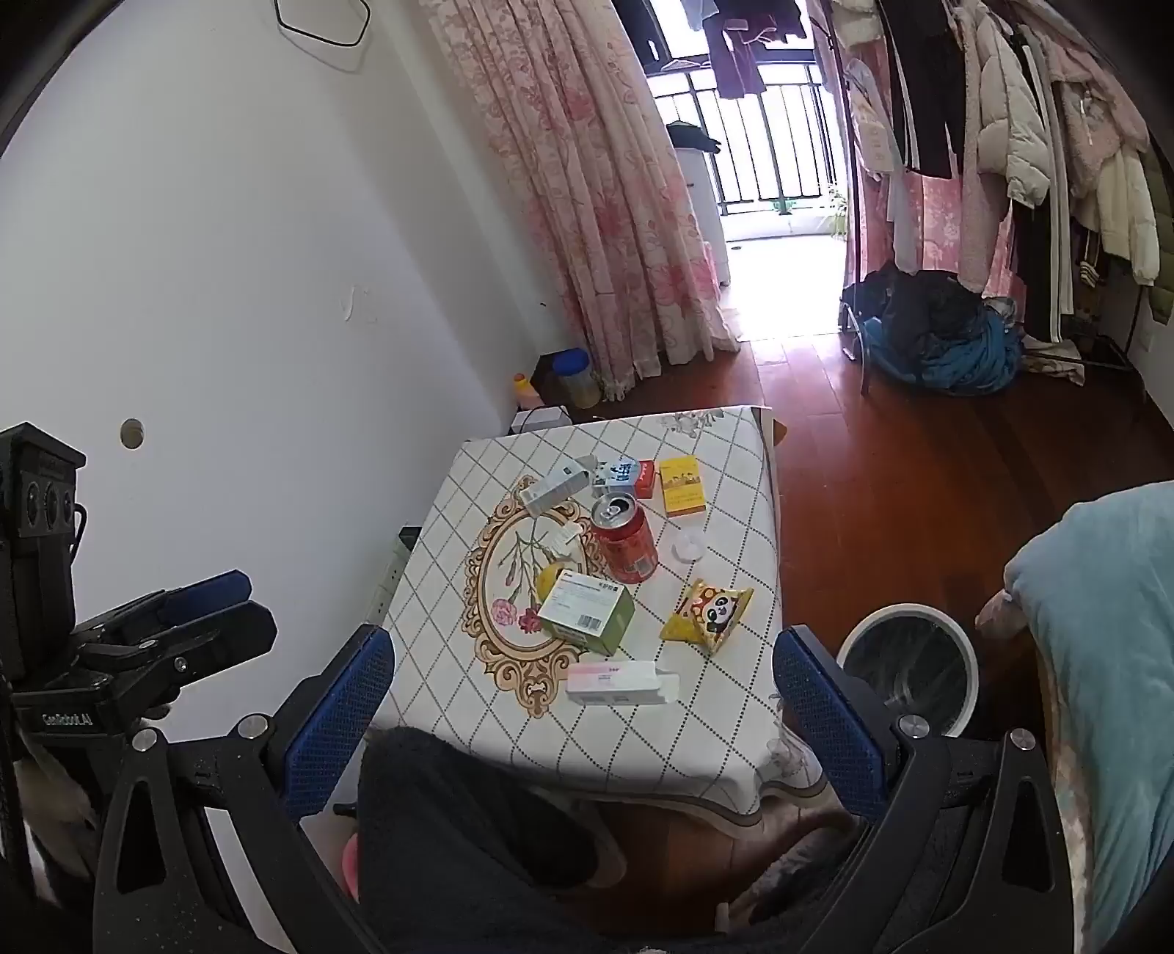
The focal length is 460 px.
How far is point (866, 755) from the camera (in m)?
0.061
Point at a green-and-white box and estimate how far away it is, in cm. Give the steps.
Pixel: (588, 613)
Endpoints: (547, 595), (628, 626)
Size in pixels = √((628 − 547)² + (626 − 595)²) = 87 px
Physical size ≈ 10.0 cm
Depth = focal length × physical size / size in pixels = 460 × 10.0 / 87 = 52.9 cm
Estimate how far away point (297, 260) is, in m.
0.698
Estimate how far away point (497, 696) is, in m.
0.520
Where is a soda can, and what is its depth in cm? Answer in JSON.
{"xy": [626, 539], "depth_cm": 50.4}
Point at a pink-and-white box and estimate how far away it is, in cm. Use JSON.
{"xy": [621, 683], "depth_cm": 43.9}
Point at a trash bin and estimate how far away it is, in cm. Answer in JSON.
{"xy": [910, 668], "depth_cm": 61.6}
